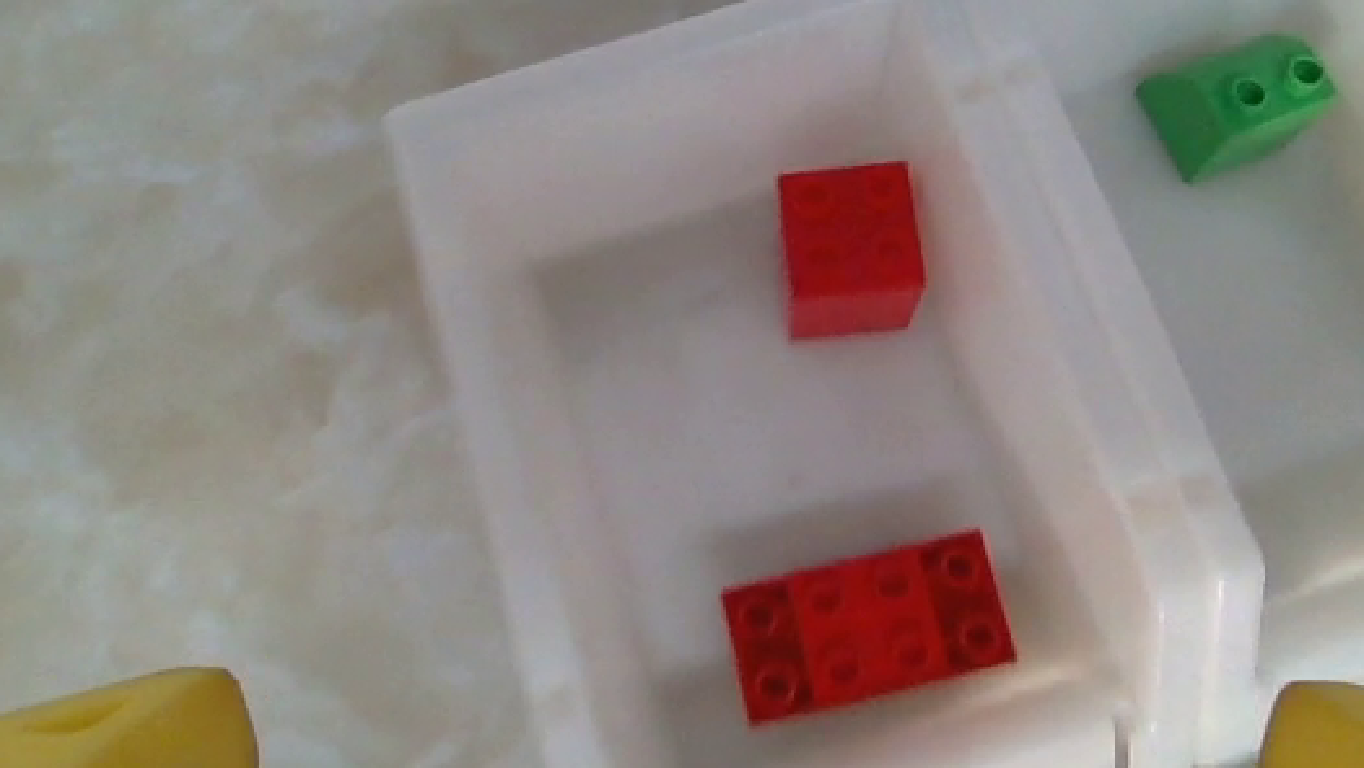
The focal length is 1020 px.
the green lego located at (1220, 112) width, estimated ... 29 millimeters
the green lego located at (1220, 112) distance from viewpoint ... 256 millimeters
